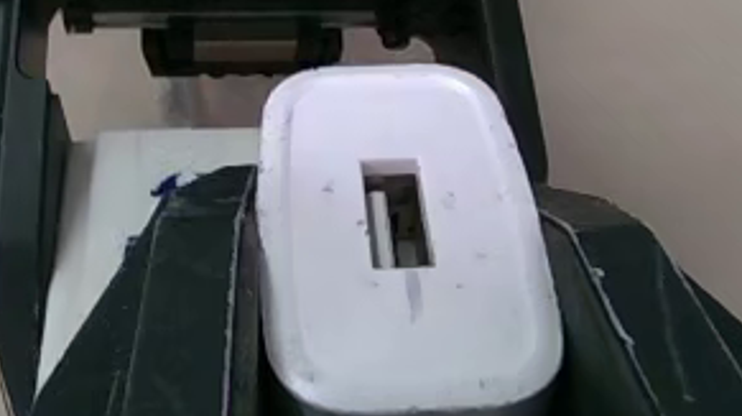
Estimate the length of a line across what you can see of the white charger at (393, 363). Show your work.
Real size: about 2.0 cm
Edge pixels: (275, 370), (560, 355)
Size in the image = sqrt((560 - 275)^2 + (370 - 355)^2) = 285 px
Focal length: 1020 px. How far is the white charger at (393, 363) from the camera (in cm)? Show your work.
Distance = focal length * real size / size in the image = 1020 * 2.0 / 285 = 7.2 cm
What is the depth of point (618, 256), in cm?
7.6
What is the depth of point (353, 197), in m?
0.083
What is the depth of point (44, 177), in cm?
14.6
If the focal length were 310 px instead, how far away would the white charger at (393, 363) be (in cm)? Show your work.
Distance = focal length * real size / size in the image = 310 * 2.0 / 285 = 2.2 cm
